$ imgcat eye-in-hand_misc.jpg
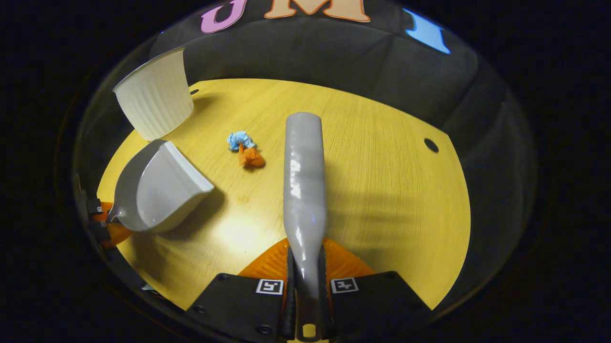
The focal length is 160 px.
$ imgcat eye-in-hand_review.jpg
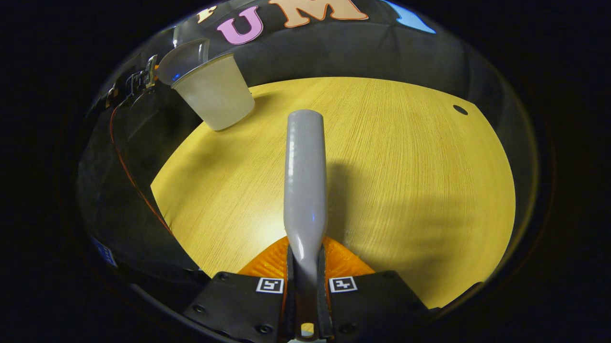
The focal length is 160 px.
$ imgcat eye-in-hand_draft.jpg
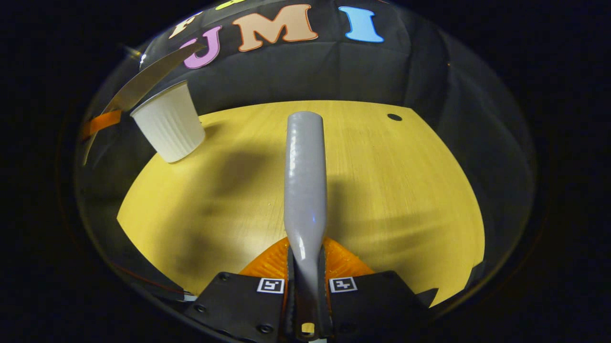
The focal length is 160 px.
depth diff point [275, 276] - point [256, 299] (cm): 2.7
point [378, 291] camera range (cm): 5.5
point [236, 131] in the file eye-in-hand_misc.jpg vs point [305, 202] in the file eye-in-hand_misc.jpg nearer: point [305, 202] in the file eye-in-hand_misc.jpg
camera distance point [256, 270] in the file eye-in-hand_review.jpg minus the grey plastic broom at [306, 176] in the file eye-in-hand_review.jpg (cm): -3.5
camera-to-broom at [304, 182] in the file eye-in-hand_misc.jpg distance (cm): 12.2
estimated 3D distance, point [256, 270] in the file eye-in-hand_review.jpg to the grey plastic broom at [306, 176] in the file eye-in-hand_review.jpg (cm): 8.2
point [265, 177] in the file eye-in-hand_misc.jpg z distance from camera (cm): 22.8
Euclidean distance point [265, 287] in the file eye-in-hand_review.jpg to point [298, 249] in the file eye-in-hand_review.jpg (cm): 4.6
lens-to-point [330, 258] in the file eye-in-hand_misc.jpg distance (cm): 9.4
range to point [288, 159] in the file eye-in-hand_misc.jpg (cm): 13.3
